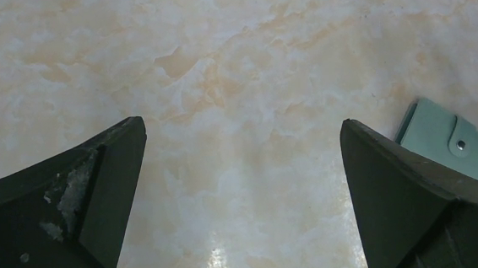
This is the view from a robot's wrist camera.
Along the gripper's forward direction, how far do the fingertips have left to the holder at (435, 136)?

10.9 centimetres

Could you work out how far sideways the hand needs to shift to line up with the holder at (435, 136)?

right 19.2 centimetres

